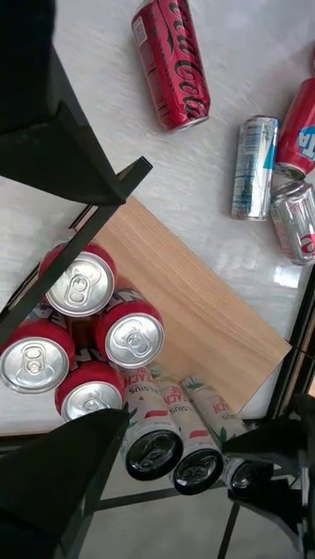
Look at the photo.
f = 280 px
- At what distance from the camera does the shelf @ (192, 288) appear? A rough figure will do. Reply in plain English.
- I'd estimate 39 cm.
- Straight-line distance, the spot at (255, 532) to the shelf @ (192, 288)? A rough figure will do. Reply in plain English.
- ~265 cm
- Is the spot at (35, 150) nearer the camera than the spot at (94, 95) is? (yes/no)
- Yes.
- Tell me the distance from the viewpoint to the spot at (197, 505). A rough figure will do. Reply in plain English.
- It's about 184 cm away.
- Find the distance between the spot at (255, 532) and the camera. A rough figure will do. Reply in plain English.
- I'd estimate 212 cm.
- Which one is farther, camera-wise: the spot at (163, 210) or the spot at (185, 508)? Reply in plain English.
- The spot at (185, 508) is deeper.
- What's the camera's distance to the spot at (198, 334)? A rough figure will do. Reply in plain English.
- That's 42 cm.
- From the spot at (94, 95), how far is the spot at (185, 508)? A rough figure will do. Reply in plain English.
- Estimated: 226 cm.
